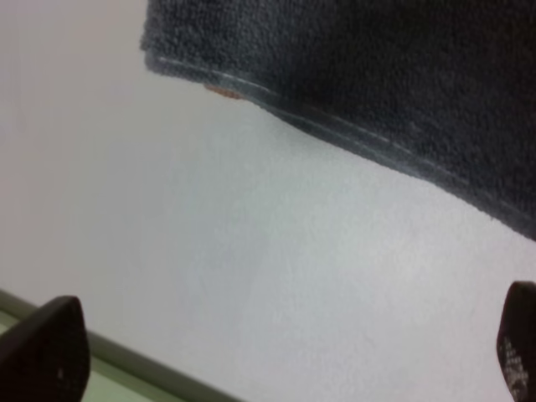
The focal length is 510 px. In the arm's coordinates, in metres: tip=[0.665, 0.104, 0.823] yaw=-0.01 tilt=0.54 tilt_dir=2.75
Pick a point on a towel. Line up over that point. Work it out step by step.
Towel: pixel (417, 85)
Going straight down, the gripper lands at: (362, 261)
Gap right in the picture ~ 0.023 m
Gap up in the picture ~ 0.056 m
Picture right, in the arm's axes = (cos(yaw), sin(yaw)) = (cos(-0.01), sin(-0.01)) = (1.000, -0.010)
Picture up, in the arm's axes = (-sin(yaw), cos(yaw)) = (0.010, 1.000)
Move = gap right * picture right + gap up * picture up = 0.023 * (1.000, -0.010) + 0.056 * (0.010, 1.000) = (0.024, 0.056) m
New position = tip + move = (0.665, 0.104) + (0.024, 0.056) = (0.689, 0.160) m
Distance to move = sqrt(0.024**2 + 0.056**2) = 0.061 m
Lined up already (within 0.02 m)? 0.061 >= 0.02, so no
